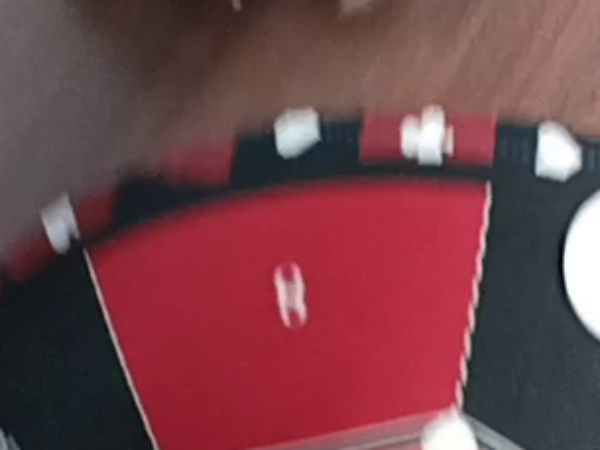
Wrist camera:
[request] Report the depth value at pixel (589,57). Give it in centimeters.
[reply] 20.1 centimeters
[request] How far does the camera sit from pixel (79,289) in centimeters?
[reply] 22.0 centimeters
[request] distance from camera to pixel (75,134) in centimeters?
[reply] 24.3 centimeters
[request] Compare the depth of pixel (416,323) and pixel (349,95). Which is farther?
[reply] Pixel (349,95)
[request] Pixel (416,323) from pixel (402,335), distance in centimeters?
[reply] 0.5 centimeters
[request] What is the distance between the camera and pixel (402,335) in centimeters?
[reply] 18.7 centimeters
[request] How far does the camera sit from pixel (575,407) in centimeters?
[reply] 16.8 centimeters
